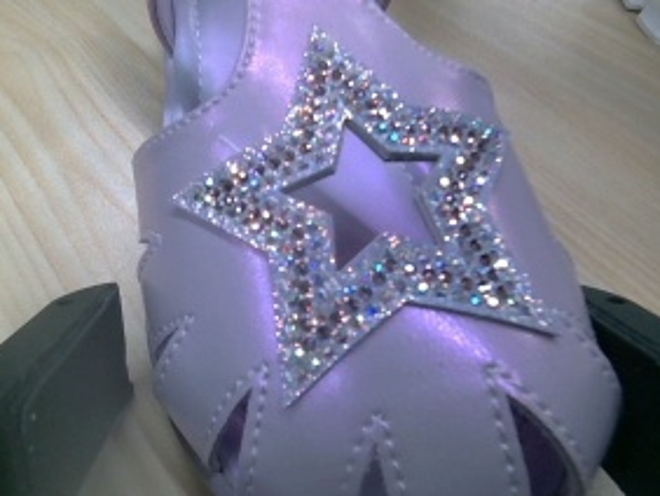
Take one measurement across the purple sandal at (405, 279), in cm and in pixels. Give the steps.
Real span ~ 5.5 cm
Endpoints: (141, 279), (574, 279)
Apparent span = 574 - 141 = 433 px
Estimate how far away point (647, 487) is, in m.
0.07
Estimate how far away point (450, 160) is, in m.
0.06
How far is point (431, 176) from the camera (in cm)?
6.3
